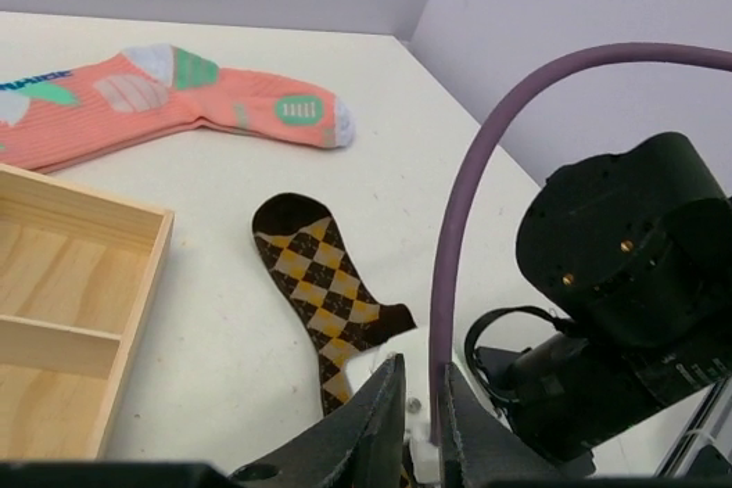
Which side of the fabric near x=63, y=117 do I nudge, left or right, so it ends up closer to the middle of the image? Left
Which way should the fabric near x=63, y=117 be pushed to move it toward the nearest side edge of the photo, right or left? Left
